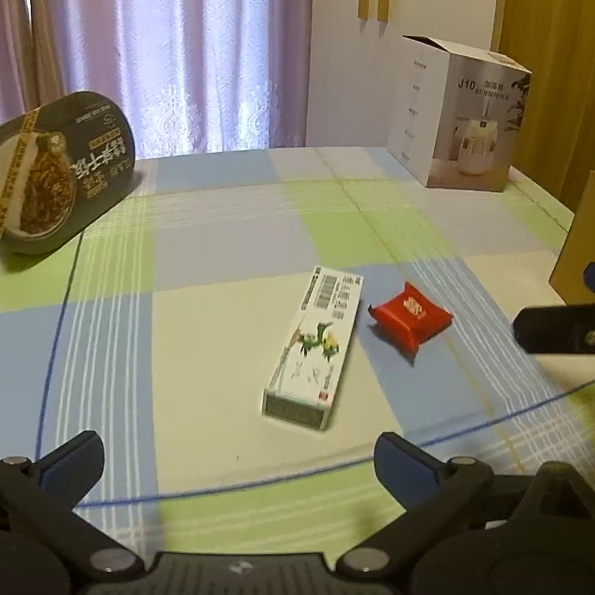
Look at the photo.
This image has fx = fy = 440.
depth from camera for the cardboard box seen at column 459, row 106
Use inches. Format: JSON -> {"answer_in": 16.0}
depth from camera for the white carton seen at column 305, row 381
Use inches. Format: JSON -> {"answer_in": 9.3}
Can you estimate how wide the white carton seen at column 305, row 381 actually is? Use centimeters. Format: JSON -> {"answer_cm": 3.5}
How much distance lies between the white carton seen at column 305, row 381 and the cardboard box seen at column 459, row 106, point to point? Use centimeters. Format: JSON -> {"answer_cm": 39.2}
